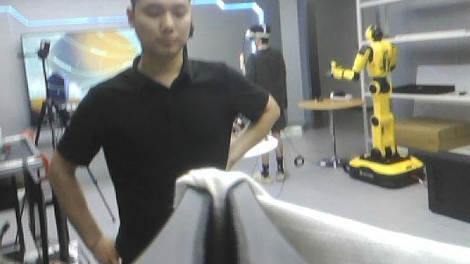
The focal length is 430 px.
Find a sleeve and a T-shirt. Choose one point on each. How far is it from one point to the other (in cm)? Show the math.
Sleeve: at (79, 145), depth ≈ 117.6 cm
T-shirt: at (157, 132), depth ≈ 115.3 cm
Gap across the image ≈ 21.6 cm
Depth gap = 117.6 - 115.3 = 2.3 cm
Total distance = sqrt(gap across the image^2 + depth gap^2) = sqrt(21.6^2 + 2.3^2) = 21.7 cm
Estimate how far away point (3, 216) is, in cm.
238.5
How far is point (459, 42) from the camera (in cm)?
448.9
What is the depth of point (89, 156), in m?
1.197
